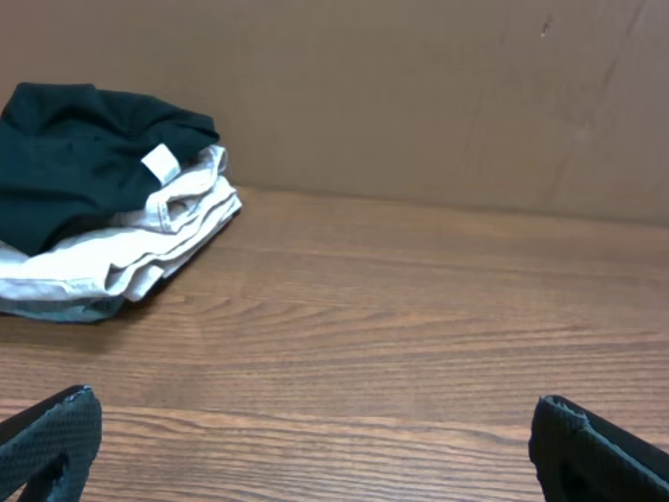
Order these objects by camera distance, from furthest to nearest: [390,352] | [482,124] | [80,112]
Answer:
[482,124] → [80,112] → [390,352]

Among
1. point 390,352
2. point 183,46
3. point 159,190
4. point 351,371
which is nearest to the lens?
point 351,371

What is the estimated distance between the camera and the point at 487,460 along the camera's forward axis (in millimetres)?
289

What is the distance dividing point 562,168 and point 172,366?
1.819 ft

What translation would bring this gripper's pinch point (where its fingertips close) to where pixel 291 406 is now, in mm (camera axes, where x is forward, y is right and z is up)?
(210, -25, -71)

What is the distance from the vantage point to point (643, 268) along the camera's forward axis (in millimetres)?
552

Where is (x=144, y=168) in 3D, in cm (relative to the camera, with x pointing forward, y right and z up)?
(40.8, -17.4, 7.6)

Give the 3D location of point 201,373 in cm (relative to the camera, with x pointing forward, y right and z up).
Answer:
(32.0, -9.5, -8.7)

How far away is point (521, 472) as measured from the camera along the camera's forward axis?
285 mm

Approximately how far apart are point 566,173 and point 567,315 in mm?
264

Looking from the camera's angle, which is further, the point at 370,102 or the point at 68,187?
the point at 370,102

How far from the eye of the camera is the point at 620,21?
0.51m

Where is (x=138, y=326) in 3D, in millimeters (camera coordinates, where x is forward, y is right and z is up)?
(351, -154, -60)

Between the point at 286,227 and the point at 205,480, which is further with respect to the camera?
the point at 286,227

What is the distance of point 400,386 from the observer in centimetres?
33.4

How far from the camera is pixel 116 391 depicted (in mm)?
296

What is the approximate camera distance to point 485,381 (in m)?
0.35

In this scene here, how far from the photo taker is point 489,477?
0.28 metres

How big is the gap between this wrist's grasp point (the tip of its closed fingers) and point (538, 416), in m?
0.05

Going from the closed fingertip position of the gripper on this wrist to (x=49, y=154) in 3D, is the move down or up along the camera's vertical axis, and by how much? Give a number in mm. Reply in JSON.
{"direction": "up", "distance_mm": 113}

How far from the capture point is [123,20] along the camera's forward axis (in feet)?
1.62

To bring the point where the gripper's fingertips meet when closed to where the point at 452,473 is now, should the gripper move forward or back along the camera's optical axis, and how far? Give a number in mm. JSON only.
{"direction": "forward", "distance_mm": 183}

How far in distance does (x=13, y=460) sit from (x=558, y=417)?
95mm

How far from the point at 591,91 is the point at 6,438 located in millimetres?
652

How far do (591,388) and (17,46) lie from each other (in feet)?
2.24

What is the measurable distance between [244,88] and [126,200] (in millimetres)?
248

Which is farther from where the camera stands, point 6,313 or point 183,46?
point 183,46
